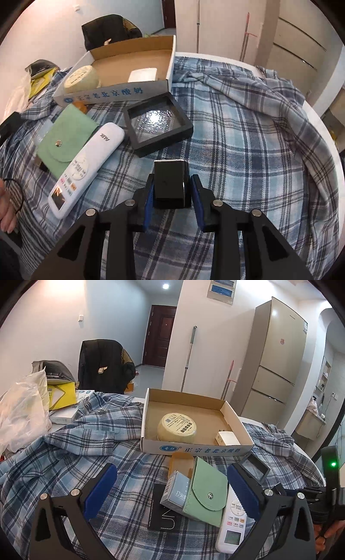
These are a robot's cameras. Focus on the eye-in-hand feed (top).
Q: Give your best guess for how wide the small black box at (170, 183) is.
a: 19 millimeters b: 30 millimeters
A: b
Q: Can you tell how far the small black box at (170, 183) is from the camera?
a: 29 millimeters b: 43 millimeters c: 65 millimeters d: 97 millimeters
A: d
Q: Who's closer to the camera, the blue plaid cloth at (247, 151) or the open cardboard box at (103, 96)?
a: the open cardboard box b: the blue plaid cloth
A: b
